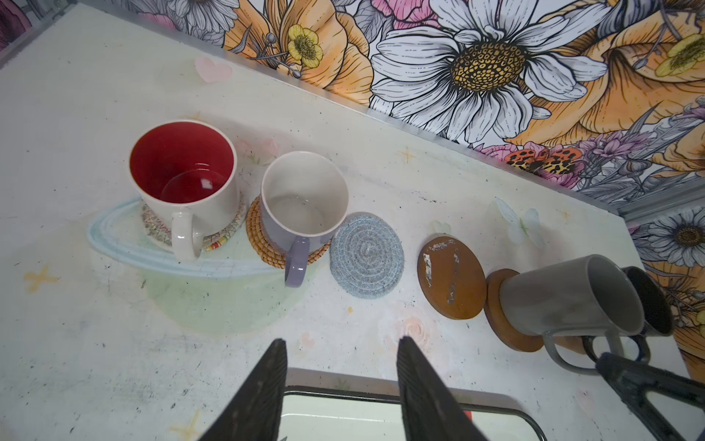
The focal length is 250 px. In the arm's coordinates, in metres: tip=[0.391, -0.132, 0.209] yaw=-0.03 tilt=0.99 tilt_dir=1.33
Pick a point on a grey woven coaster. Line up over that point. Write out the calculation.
Grey woven coaster: pixel (365, 245)
Spot straight below the gripper: (281, 355)
Offset right in the image ≈ 0.095 m
Offset up in the image ≈ 0.121 m
Image right, in the arm's axes = (cos(yaw), sin(yaw)) = (cos(-0.03), sin(-0.03)) = (1.000, -0.030)
Image up, in the arm's axes = (-sin(yaw), cos(yaw)) = (0.030, 1.000)
Move = offset right × image right + offset up × image up = 0.095 × (1.000, -0.030) + 0.121 × (0.030, 1.000) = (0.099, 0.118) m
Goal = tip + move = (0.391, -0.132) + (0.099, 0.118) = (0.490, -0.014) m
Length of the move = √(0.099² + 0.118²) = 0.154 m
Lined up already (within 0.02 m)? 0.154 ≥ 0.02, so no
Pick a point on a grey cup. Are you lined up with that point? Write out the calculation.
Grey cup: pixel (574, 297)
Spot straight below the gripper: (281, 355)
Offset right in the image ≈ 0.300 m
Offset up in the image ≈ 0.051 m
Image right, in the arm's axes = (cos(yaw), sin(yaw)) = (cos(-0.03), sin(-0.03)) = (1.000, -0.030)
Image up, in the arm's axes = (-sin(yaw), cos(yaw)) = (0.030, 1.000)
Move = offset right × image right + offset up × image up = 0.300 × (1.000, -0.030) + 0.051 × (0.030, 1.000) = (0.302, 0.042) m
Goal = tip + move = (0.391, -0.132) + (0.302, 0.042) = (0.693, -0.090) m
Length of the move = √(0.302² + 0.042²) = 0.305 m
Lined up (within 0.02 m)? 0.305 ≥ 0.02, so no
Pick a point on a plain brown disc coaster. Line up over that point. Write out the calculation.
Plain brown disc coaster: pixel (527, 343)
Spot straight below the gripper: (281, 355)
Offset right in the image ≈ 0.338 m
Offset up in the image ≈ 0.012 m
Image right, in the arm's axes = (cos(yaw), sin(yaw)) = (cos(-0.03), sin(-0.03)) = (1.000, -0.030)
Image up, in the arm's axes = (-sin(yaw), cos(yaw)) = (0.030, 1.000)
Move = offset right × image right + offset up × image up = 0.338 × (1.000, -0.030) + 0.012 × (0.030, 1.000) = (0.338, 0.002) m
Goal = tip + move = (0.391, -0.132) + (0.338, 0.002) = (0.729, -0.130) m
Length of the move = √(0.338² + 0.002²) = 0.338 m
Lined up already (within 0.02 m)? 0.338 ≥ 0.02, so no
